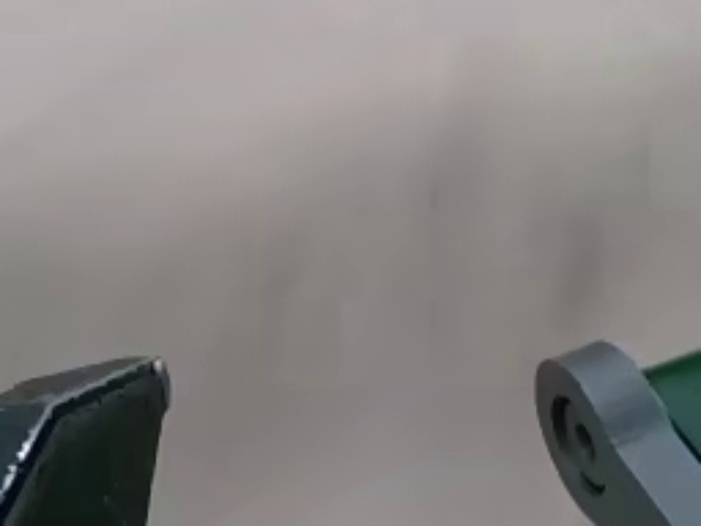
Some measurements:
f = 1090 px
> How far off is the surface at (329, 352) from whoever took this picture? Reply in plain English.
From the lens, the surface at (329, 352) is about 0.325m away.
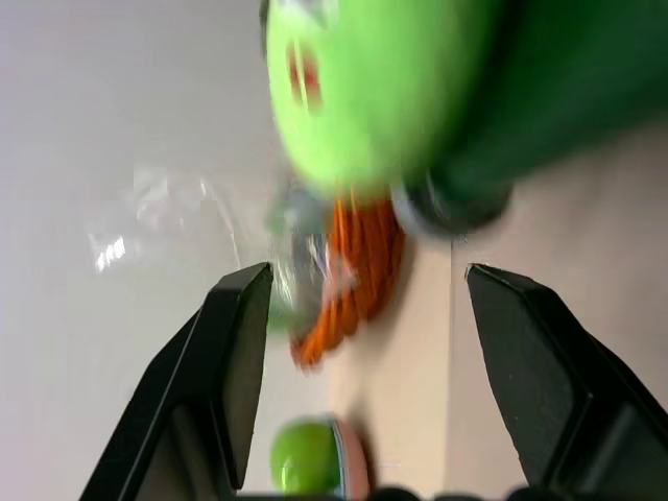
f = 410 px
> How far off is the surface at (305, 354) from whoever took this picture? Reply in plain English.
From the lens, the surface at (305, 354) is about 0.374m away.
